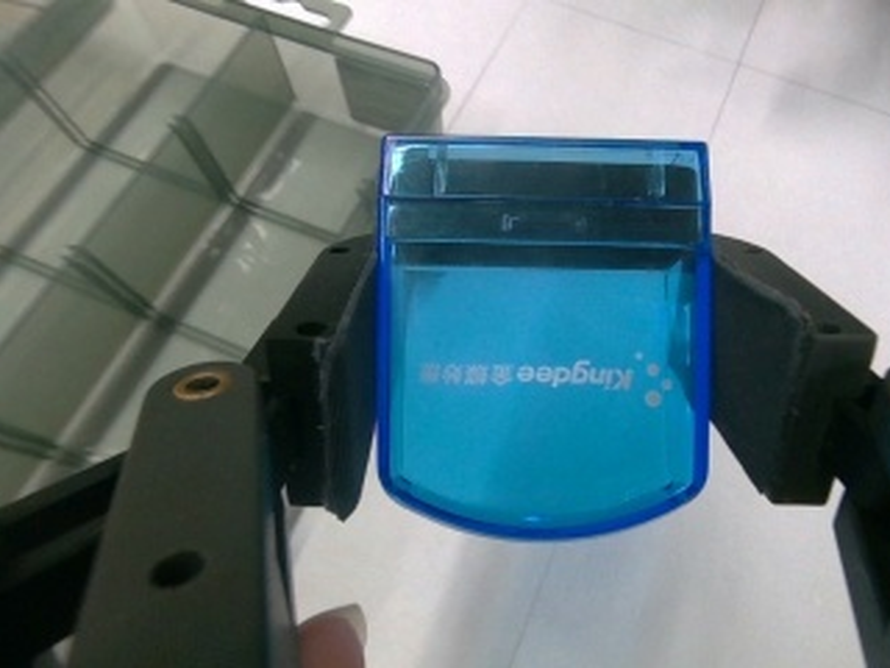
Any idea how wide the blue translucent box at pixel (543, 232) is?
5.1cm.
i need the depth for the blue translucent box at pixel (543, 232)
9.7cm.
